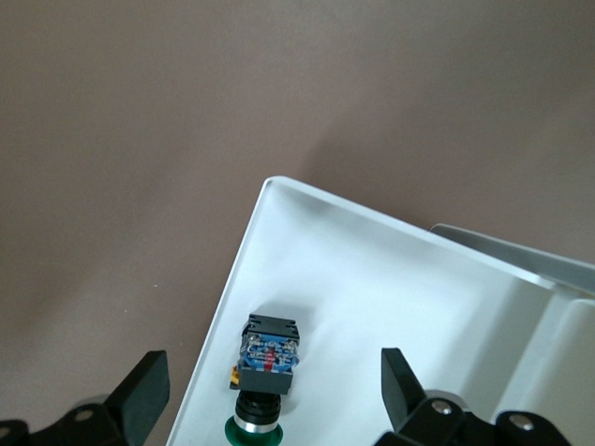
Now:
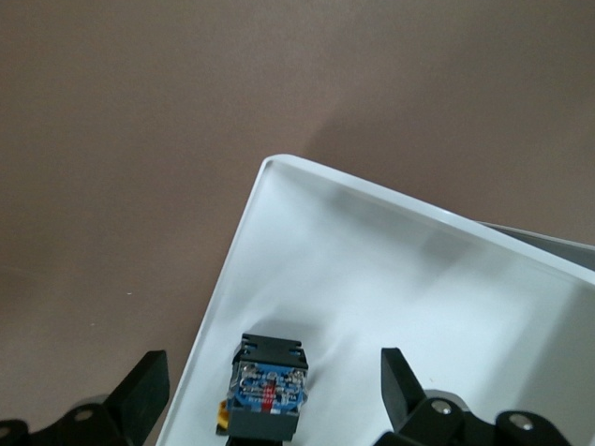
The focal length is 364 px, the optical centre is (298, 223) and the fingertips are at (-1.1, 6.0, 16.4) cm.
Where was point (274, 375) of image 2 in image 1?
[273, 343]
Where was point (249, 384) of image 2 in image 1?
[255, 350]
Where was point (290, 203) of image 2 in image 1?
[289, 214]
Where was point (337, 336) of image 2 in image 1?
[325, 316]
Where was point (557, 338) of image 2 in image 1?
[499, 317]
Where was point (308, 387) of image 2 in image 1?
[300, 353]
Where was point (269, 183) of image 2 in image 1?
[270, 197]
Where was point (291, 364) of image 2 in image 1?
[287, 335]
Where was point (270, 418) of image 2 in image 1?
[270, 376]
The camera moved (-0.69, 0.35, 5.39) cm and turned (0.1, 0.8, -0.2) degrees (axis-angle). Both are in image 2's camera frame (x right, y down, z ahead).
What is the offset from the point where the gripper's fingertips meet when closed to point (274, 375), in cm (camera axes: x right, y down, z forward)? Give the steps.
Same point in image 1: (273, 343)
Lens distortion: small
With the camera's turn undone = (273, 343) rotated by (-0.1, -0.8, 0.2) degrees = (267, 344)
Disparity in y = 344 − 375 = -31 px
Pixels from centre = 344 − 223 = 121 px
Depth = (focal length × move down − pixels from centre × move ahead) ÷ disparity = (364 × 0.35 − 121 × 5.39) ÷ (-31) = (127.4 − 652.19) ÷ (-31) = -524.79 ÷ (-31) = 16.9 cm
Right of the camera = (x − centre x) × depth ÷ focal length = (274 − 298) × 16.9 ÷ 364 = -1.1 cm
Down from the camera = (y − centre y) × depth ÷ focal length = (375 − 223) × 16.9 ÷ 364 = 7.1 cm
From the fingertips = (right, down, depth) − fingertips = (-1.1, 7.1, 16.9) − (-1.1, 6.0, 16.4) = (0.0, 1.1, 0.5) cm
Would the fingertips close on that exact spot? maybe
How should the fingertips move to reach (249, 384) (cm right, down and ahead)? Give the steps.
Same point in image 1: (255, 350)
Lens distortion: small
With the camera's turn undone = (255, 350) rotated by (-0.1, -0.8, 0.2) degrees = (249, 351)
Disparity in y = 351 − 384 = -33 px
Pixels from centre = 351 − 223 = 128 px
Depth = (focal length × move down − pixels from centre × move ahead) ÷ disparity = (364 × 0.35 − 128 × 5.39) ÷ (-33) = (127.4 − 689.92) ÷ (-33) = -562.52 ÷ (-33) = 17.0 cm
Right of the camera = (x − centre x) × depth ÷ focal length = (249 − 298) × 17.0 ÷ 364 = -2.3 cm
Down from the camera = (y − centre y) × depth ÷ focal length = (384 − 223) × 17.0 ÷ 364 = 7.5 cm
From the fingertips = (right, down, depth) − fingertips = (-2.3, 7.5, 17.0) − (-1.1, 6.0, 16.4) = (-1.2, 1.5, 0.6) cm
Would the fingertips close on that exact spot? maybe
